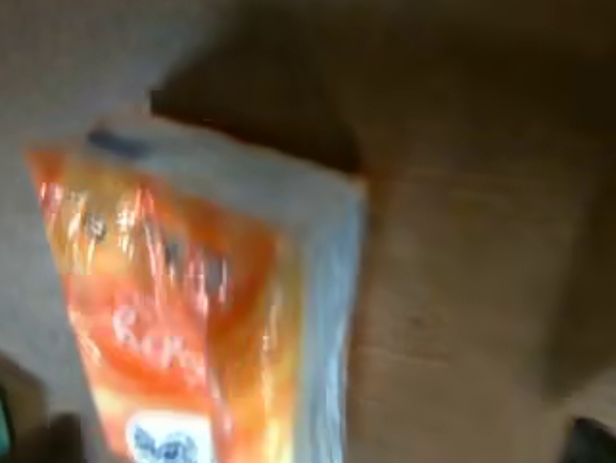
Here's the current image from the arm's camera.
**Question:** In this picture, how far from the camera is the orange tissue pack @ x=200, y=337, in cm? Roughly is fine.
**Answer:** Looks like 9 centimeters.

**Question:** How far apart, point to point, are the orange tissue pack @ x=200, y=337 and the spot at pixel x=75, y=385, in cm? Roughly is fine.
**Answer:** Best guess: 12 centimeters.

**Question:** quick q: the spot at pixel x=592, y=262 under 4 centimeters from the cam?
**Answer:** No

